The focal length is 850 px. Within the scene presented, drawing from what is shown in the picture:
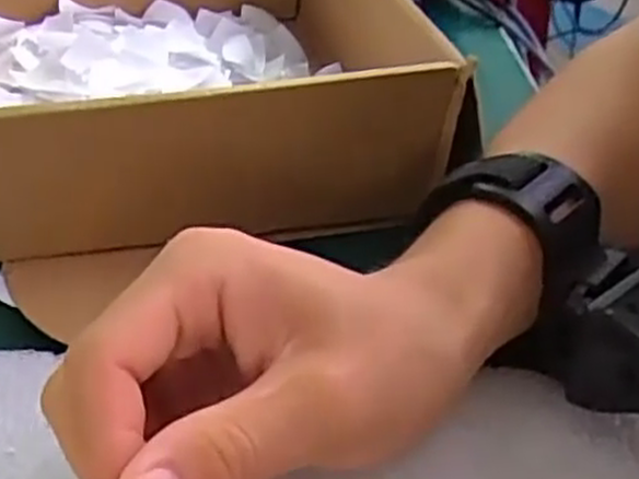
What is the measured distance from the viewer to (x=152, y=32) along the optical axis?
0.416m

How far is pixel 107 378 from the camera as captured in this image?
189 mm

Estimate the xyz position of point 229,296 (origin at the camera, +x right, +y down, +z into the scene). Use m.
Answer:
(-0.022, 0.014, 0.204)

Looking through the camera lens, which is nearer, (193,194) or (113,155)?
(113,155)

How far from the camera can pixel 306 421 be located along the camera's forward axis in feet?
0.643

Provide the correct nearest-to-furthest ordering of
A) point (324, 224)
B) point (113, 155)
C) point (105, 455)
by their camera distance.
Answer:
point (105, 455), point (113, 155), point (324, 224)

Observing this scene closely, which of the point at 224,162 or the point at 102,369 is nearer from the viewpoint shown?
the point at 102,369

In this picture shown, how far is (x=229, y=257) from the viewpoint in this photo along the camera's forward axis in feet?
0.689

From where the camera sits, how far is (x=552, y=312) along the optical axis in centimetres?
29.2

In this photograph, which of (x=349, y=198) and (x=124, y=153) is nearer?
(x=124, y=153)

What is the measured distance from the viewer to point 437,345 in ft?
0.754

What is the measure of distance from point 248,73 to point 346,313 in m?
0.232

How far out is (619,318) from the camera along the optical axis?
27.0 centimetres

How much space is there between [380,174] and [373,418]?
15.5 cm

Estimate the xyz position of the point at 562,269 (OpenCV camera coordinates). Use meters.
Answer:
(0.077, 0.009, 0.289)

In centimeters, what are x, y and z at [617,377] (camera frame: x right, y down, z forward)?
(8.7, 4.0, 27.1)

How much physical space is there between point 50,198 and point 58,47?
13.0 cm

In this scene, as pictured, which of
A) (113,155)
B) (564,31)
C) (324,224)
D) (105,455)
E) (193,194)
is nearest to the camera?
(105,455)

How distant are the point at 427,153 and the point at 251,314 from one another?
162 millimetres

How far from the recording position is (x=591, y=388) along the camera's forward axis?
0.278m

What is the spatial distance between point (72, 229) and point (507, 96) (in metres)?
0.335

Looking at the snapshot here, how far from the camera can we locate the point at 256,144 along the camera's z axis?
0.314 m

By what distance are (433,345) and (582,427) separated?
88mm
